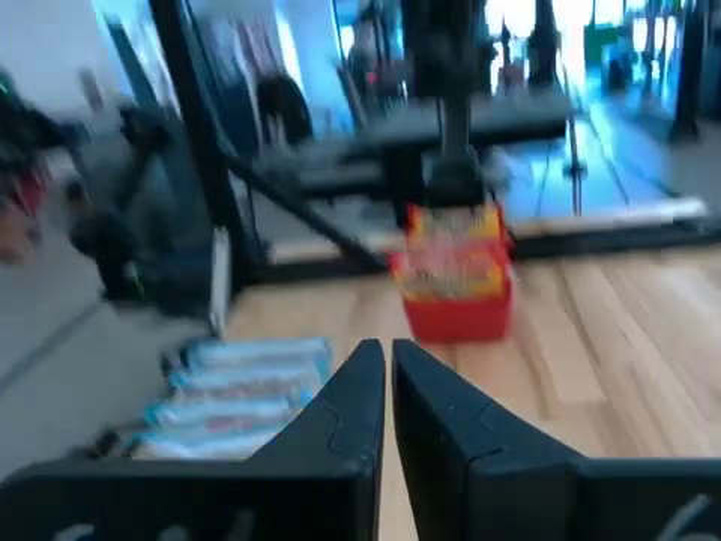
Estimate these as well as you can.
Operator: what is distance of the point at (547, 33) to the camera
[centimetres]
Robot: ~133.2 cm
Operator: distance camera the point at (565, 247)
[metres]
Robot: ~0.741 m
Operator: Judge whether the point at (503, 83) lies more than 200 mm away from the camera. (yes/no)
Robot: yes
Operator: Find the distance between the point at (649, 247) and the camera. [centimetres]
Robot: ~72.0 cm
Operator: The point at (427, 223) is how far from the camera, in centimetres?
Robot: ~64.5 cm
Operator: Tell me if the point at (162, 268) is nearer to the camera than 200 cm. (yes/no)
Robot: yes
